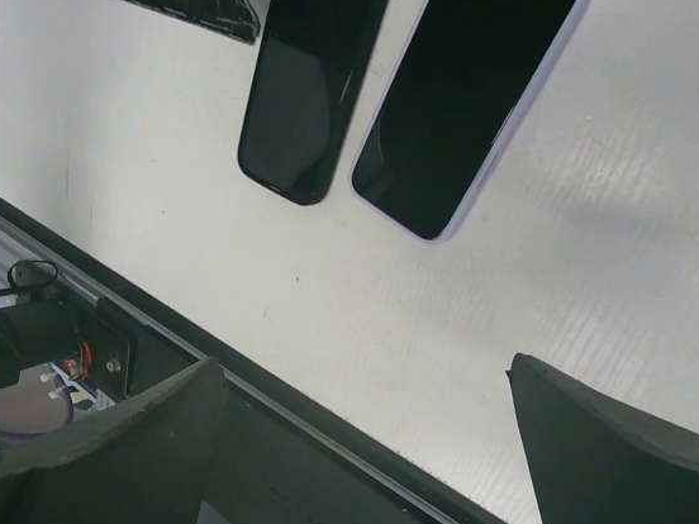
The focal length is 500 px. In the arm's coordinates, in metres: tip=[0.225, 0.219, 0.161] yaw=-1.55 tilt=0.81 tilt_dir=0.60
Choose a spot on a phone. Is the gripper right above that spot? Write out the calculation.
Phone: pixel (318, 39)
Going straight down, the gripper lands at: (505, 284)
Offset right in the image ≈ -0.116 m
Offset up in the image ≈ 0.139 m
Image right, in the arm's axes = (cos(yaw), sin(yaw)) = (cos(-1.55), sin(-1.55)) = (0.021, -1.000)
Image up, in the arm's axes = (-sin(yaw), cos(yaw)) = (1.000, 0.021)
Move = offset right · image right + offset up · image up = -0.116 · (0.021, -1.000) + 0.139 · (1.000, 0.021) = (0.137, 0.119) m
Target = tip + move = (0.225, 0.219) + (0.137, 0.119) = (0.362, 0.338) m
Length of the move = √(0.137² + 0.119²) = 0.181 m
Lined up (within 0.02 m)? 0.181 ≥ 0.02, so no
